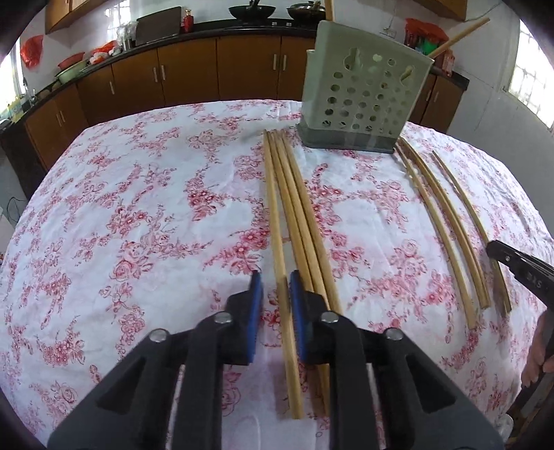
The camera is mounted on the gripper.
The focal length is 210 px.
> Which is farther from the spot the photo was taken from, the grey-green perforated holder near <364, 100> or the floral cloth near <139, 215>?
The grey-green perforated holder is more distant.
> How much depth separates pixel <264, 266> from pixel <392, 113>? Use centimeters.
by 5.5 cm
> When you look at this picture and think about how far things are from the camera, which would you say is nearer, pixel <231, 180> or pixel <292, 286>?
Pixel <292, 286> is nearer the lens.
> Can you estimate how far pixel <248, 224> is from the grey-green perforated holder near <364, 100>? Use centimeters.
Around 17.3 cm, point to point.
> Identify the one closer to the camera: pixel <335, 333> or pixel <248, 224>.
Should be pixel <335, 333>.
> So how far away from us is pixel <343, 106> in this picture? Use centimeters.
18.6 cm.
